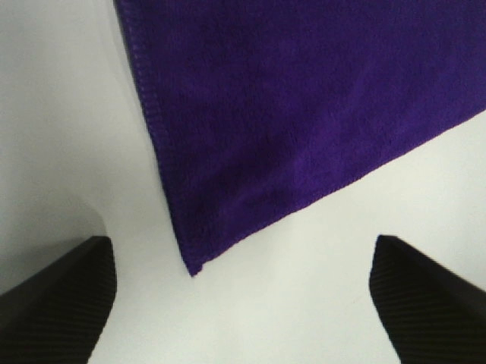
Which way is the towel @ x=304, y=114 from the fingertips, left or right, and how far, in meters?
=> right by 0.028 m
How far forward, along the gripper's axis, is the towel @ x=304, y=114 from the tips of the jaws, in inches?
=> roughly 2.2 in
